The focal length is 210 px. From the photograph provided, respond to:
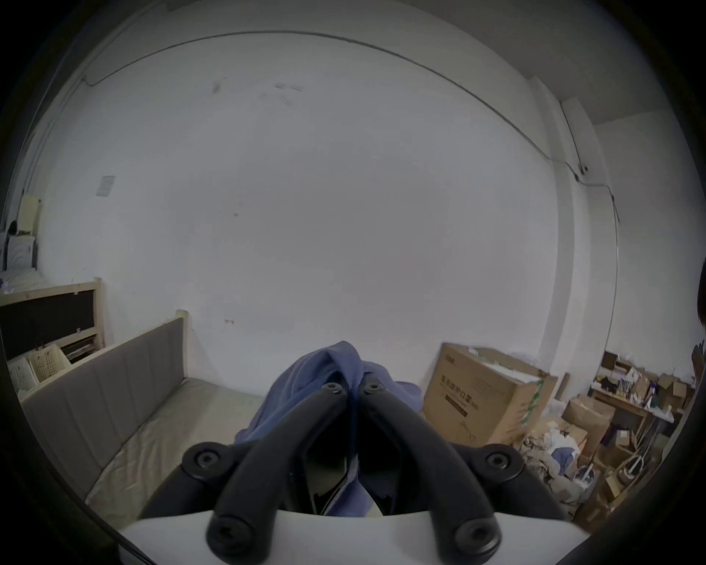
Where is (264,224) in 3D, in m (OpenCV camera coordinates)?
(-0.437, -0.293, 0.945)

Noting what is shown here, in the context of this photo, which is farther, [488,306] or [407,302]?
[488,306]

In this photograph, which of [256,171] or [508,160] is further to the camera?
[508,160]

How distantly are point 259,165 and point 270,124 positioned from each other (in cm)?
28.6

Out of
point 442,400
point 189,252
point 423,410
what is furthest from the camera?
point 423,410

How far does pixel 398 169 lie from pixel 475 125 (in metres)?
0.901

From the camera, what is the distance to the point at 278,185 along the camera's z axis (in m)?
0.940

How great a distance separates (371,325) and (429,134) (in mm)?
1254

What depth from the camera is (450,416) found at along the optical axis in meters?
0.933

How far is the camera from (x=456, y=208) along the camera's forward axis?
1130 millimetres

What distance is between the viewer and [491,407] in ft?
2.344

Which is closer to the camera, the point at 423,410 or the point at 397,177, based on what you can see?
the point at 397,177

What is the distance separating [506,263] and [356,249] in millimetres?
1109

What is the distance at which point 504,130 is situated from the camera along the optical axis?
1182 millimetres

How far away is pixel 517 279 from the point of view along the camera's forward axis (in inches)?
50.17

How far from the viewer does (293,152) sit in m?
0.937

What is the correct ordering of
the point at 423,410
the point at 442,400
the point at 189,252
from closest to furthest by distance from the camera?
the point at 189,252 → the point at 442,400 → the point at 423,410

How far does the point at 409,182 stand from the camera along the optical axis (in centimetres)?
106.4

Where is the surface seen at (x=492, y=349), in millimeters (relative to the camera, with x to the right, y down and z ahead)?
(1027, 486, 1270)

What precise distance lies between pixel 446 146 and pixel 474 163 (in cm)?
24.3

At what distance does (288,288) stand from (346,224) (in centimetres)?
43.2

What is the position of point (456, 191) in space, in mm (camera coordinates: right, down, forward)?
(643, -575, 1123)

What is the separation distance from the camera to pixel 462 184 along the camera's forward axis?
112.8 centimetres
